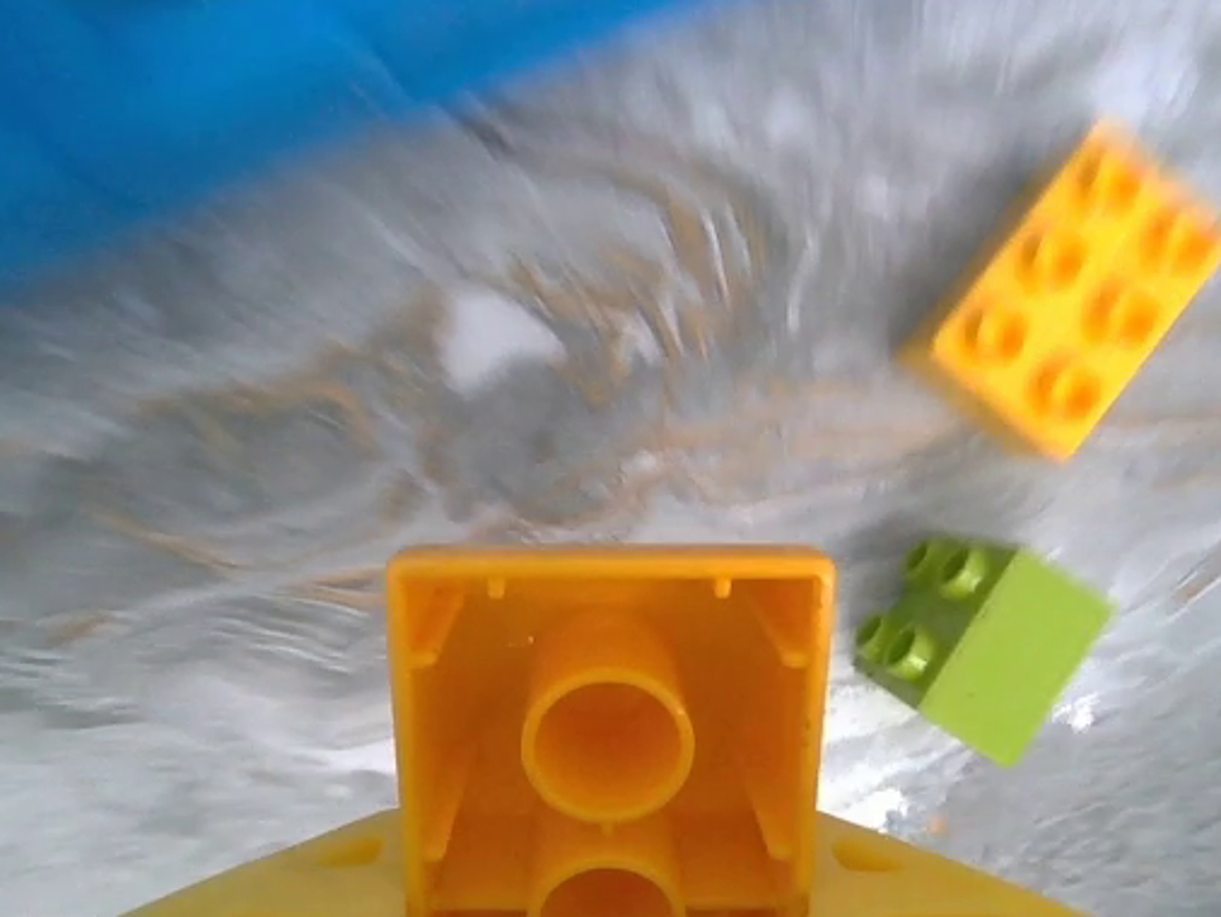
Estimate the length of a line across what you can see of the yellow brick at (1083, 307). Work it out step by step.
Real size ≈ 3.2 cm
Edge pixels: (1007, 242), (1145, 359)
Apparent size = √((1145 - 1007)² + (359 - 242)²) = 181 px
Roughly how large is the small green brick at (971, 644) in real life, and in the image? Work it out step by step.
Real size ≈ 3.0 cm
Edge pixels: (927, 715), (1028, 554)
Apparent size = √((1028 - 927)² + (715 - 554)²) = 190 px
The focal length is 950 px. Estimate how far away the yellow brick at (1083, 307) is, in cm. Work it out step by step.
Depth = focal length · real size / apparent size = 950 · 3.2 / 181 = 16.8 cm
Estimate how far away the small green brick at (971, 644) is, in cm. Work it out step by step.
Depth = focal length · real size / apparent size = 950 · 3.0 / 190 = 15.0 cm
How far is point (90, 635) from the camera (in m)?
0.174
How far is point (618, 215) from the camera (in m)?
0.175
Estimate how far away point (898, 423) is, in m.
0.180
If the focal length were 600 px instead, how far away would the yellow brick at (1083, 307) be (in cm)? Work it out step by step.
Depth = focal length · real size / apparent size = 600 · 3.2 / 181 = 10.6 cm
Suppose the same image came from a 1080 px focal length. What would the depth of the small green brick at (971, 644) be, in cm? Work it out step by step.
Depth = focal length · real size / apparent size = 1080 · 3.0 / 190 = 17.1 cm
